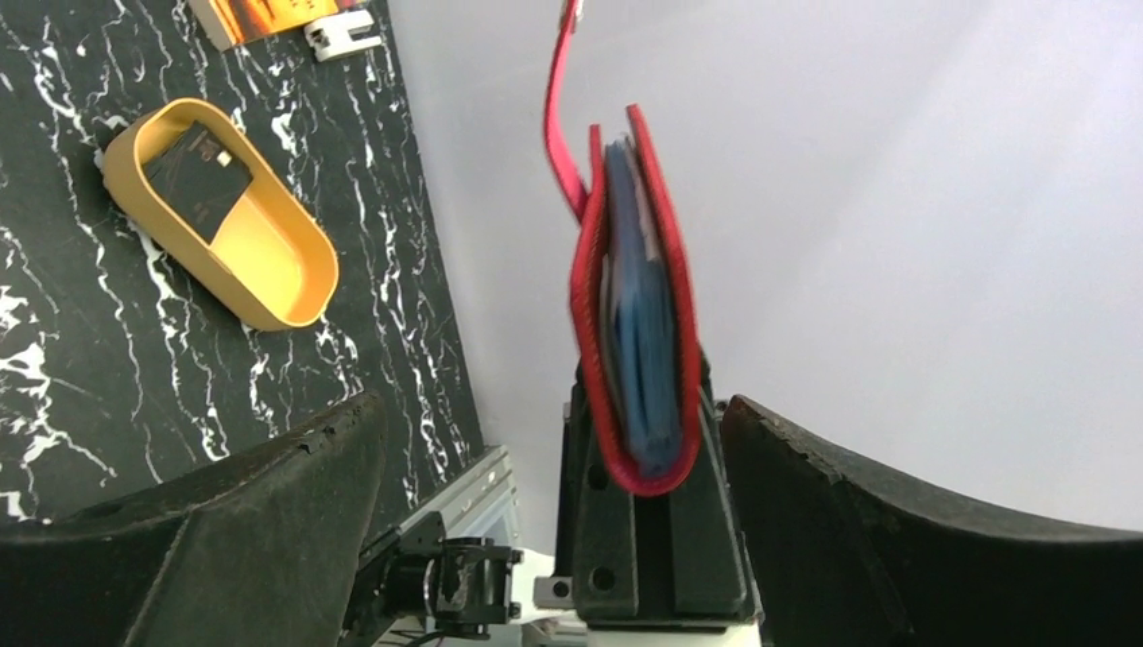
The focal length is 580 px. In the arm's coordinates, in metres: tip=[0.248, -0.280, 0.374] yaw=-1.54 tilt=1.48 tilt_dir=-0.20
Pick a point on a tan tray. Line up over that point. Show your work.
Tan tray: pixel (263, 268)
Spot straight below the gripper: (551, 398)
Gap right in the image ≈ 0.172 m (measured in the arm's xy plane; from this camera angle, the point appears left of the landing spot)
Gap up in the image ≈ 0.214 m
Image right, in the arm's axes = (cos(yaw), sin(yaw)) = (cos(-1.54), sin(-1.54)) = (0.031, -1.000)
Image up, in the arm's axes = (-sin(yaw), cos(yaw)) = (1.000, 0.031)
Move = gap right × image right + gap up × image up = 0.172 × (0.031, -1.000) + 0.214 × (1.000, 0.031) = (0.219, -0.165) m
Target = tip + move = (0.248, -0.280) + (0.219, -0.165) = (0.467, -0.445) m
Length of the move = √(0.219² + (-0.165)²) = 0.274 m
Lined up to begin with (within 0.02 m)? 0.274 ≥ 0.02, so no
